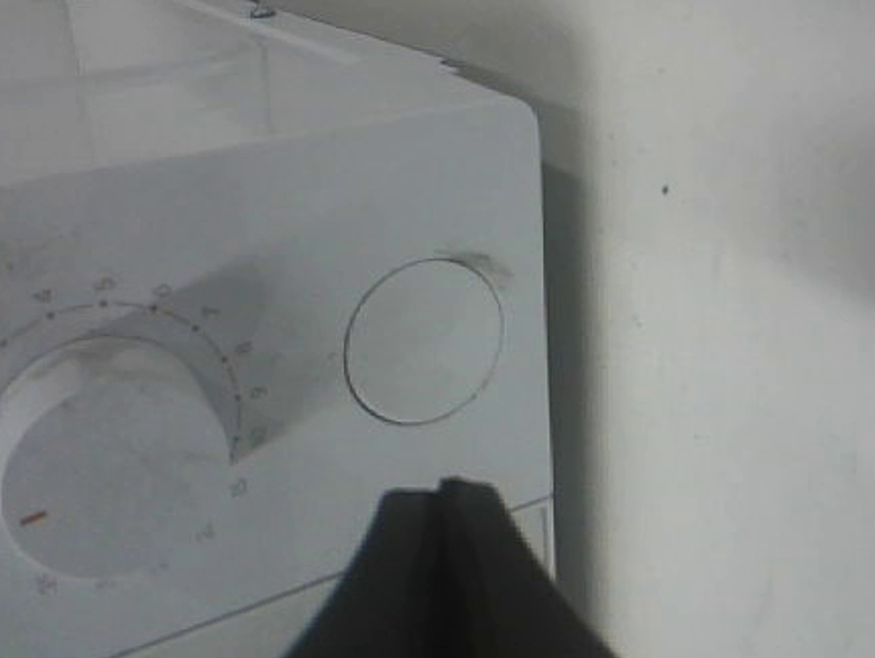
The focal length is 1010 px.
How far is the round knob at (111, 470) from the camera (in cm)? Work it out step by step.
Actual span ≈ 3.9 cm
Endpoints: (53, 352), (156, 560)
Span in the image = √((156 - 53)² + (560 - 352)²) = 232 px
Depth = focal length · actual span / span in the image = 1010 · 3.9 / 232 = 17.0 cm
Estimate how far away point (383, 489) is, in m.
0.21
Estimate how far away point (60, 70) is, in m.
0.25
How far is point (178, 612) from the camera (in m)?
0.20
